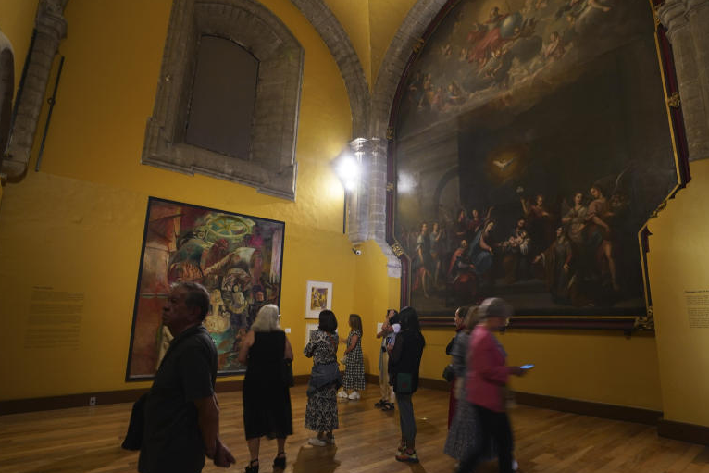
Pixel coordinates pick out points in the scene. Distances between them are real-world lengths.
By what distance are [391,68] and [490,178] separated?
4.78 metres

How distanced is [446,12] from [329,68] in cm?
334

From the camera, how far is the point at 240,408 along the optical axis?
627cm

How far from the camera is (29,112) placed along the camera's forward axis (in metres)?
6.09

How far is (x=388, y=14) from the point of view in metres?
10.5

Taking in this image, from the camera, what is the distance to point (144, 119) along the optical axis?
7472 millimetres

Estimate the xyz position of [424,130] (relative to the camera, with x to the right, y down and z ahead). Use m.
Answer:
(1.78, -2.68, 9.65)

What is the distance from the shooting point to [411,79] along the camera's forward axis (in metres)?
10.4

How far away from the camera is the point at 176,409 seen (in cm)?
179

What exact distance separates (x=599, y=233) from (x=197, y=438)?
6219 millimetres

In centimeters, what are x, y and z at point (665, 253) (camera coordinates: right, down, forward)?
(406, 22, 481)

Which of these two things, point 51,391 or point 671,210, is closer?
point 671,210

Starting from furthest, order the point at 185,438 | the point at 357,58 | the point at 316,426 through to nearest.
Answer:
the point at 357,58 > the point at 316,426 > the point at 185,438

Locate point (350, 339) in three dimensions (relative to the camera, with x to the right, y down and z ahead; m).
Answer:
(-0.04, 1.39, 5.30)

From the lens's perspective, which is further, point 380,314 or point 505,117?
point 380,314

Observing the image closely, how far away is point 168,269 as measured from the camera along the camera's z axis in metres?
7.19

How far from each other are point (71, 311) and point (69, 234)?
1199mm

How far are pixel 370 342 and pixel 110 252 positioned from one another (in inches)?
222

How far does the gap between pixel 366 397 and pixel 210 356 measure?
6.05m

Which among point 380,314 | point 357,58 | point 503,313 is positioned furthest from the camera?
point 357,58

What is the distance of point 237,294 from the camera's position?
7.85 meters

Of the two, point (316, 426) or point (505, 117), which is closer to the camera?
point (316, 426)

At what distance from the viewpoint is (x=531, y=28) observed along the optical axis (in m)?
7.58
